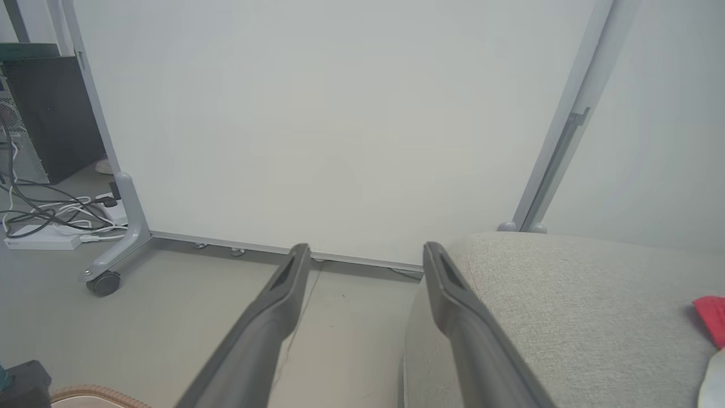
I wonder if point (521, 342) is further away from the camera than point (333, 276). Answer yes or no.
no
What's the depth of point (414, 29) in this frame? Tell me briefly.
Maybe 19.6 inches.
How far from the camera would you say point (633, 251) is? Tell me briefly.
Looks like 13.8 inches.
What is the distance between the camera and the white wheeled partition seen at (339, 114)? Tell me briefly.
Depth: 22.9 inches.
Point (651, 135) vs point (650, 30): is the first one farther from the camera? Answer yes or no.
yes
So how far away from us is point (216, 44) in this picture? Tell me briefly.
Estimated at 20.9 inches.
